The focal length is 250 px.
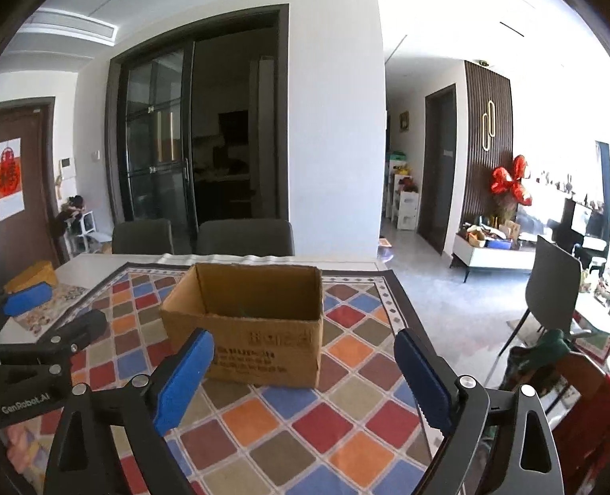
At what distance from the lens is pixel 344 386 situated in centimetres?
34.4

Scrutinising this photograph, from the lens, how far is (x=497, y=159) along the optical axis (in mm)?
1858

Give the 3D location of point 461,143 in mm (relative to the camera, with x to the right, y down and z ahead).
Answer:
(1622, -1101, 2005)

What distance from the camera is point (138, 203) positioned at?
1697 millimetres

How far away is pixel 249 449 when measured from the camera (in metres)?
0.233

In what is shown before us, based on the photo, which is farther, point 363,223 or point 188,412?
point 363,223

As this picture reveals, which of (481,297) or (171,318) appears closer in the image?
(171,318)

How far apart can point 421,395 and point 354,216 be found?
4.895 feet

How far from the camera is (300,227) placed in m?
1.562

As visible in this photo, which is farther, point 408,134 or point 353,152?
point 408,134

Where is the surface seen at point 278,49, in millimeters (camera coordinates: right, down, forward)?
(-156, -1229, 1140)

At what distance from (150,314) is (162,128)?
159.4 centimetres

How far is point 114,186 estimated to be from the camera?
60.66 inches

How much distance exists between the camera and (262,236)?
0.855 m

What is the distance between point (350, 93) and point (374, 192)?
0.635 m

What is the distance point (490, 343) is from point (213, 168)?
2.658 m

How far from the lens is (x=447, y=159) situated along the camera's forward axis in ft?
8.307

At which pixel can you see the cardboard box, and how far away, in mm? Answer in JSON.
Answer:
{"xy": [261, 344], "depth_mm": 296}
